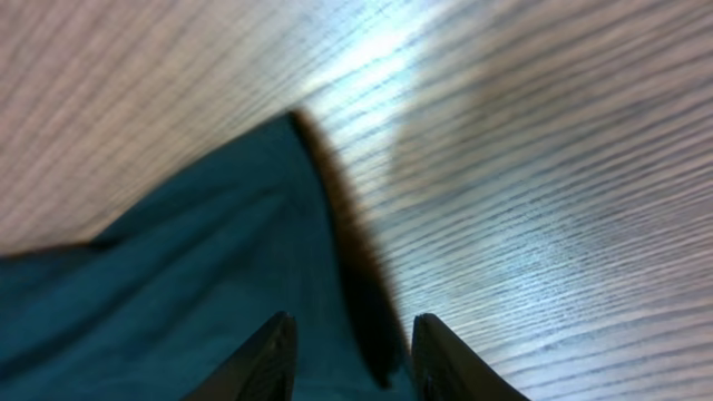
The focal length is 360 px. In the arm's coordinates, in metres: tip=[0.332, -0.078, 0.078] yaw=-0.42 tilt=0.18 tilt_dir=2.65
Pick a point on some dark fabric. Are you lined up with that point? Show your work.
Dark fabric: at (132, 307)
Where the gripper would land: (387, 201)
Error right in the picture ≈ -0.159 m
Error up in the picture ≈ -0.085 m
Picture right, in the arm's axes = (cos(yaw), sin(yaw)) = (cos(-0.42), sin(-0.42)) = (0.913, -0.408)
Picture up, in the arm's axes = (-sin(yaw), cos(yaw)) = (0.408, 0.913)
Move = error right × picture right + error up × picture up = -0.159 × (0.913, -0.408) + (-0.085) × (0.408, 0.913) = (-0.180, -0.013) m
New position = tip + move = (0.332, -0.078) + (-0.180, -0.013) = (0.152, -0.091) m
Distance to move = √((-0.180)² + (-0.013)²) = 0.180 m
Lined up (within 0.02 m)? 0.180 ≥ 0.02, so no
